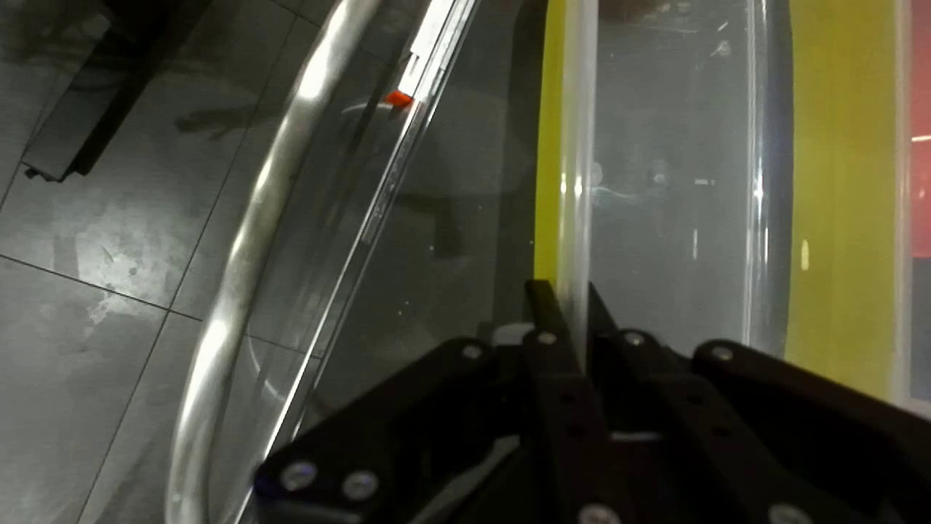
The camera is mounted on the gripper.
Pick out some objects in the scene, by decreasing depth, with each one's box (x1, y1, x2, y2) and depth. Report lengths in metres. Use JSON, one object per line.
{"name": "black metal stand", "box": [23, 0, 209, 181], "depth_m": 0.818}
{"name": "curved metal handrail", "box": [164, 0, 380, 524], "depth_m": 0.298}
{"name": "curved metal handrail", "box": [224, 0, 479, 524], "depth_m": 0.278}
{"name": "clear glass panel", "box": [591, 0, 791, 354], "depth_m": 0.213}

